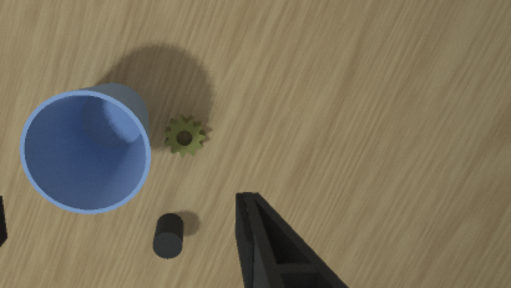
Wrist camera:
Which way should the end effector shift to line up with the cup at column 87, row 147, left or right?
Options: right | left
left
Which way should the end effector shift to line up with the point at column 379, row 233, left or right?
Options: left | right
right
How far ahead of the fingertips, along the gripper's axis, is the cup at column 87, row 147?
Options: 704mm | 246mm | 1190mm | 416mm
246mm
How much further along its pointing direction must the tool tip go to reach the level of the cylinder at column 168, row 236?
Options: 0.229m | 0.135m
0.229m
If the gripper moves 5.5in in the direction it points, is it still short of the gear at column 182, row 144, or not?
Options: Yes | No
Yes
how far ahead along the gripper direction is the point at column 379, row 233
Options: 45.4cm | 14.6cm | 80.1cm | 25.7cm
25.7cm
